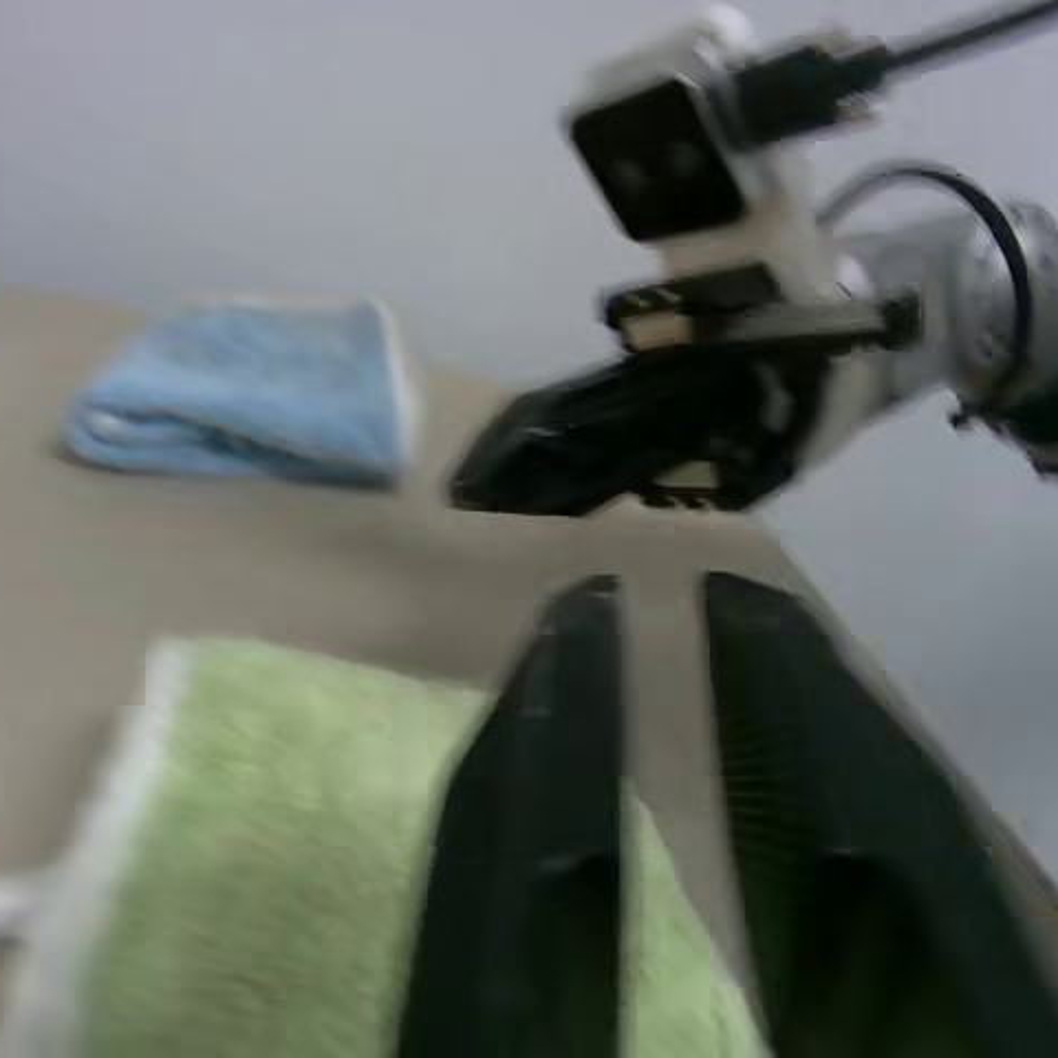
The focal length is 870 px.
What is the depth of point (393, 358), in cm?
40.4
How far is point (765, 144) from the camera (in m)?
0.208
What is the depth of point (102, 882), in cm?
16.4
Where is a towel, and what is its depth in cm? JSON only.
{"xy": [232, 386], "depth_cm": 36.5}
